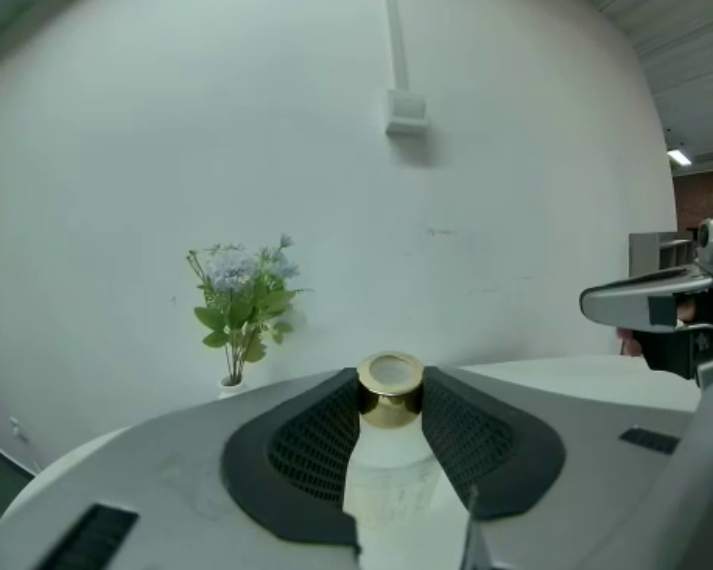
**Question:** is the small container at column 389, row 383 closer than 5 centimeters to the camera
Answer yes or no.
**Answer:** no

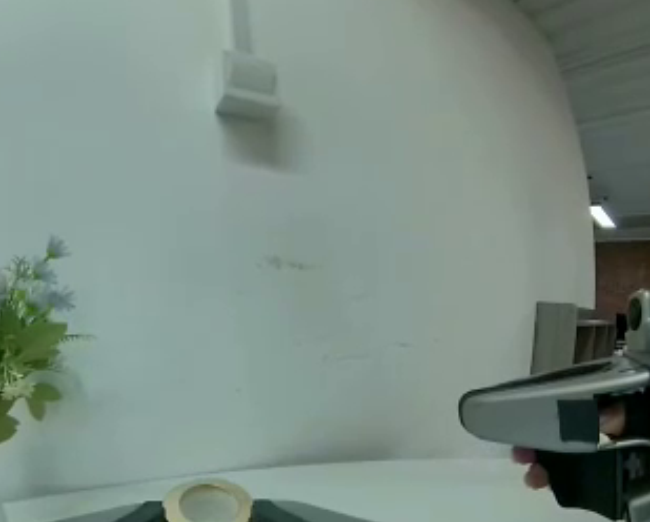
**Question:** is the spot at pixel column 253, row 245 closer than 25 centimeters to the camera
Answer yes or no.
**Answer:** no

